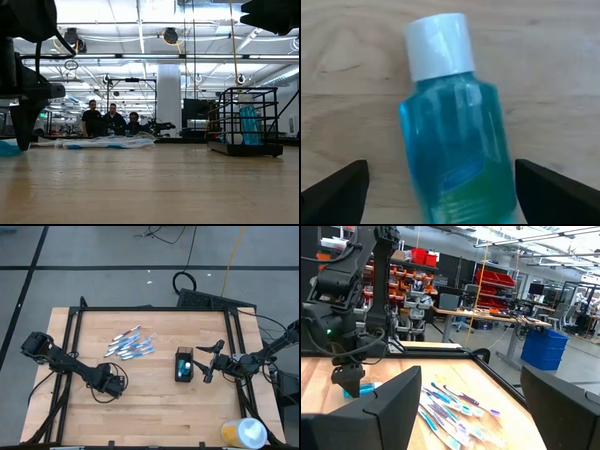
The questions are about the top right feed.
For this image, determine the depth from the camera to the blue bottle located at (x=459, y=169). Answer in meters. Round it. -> I'd say 0.09 m.
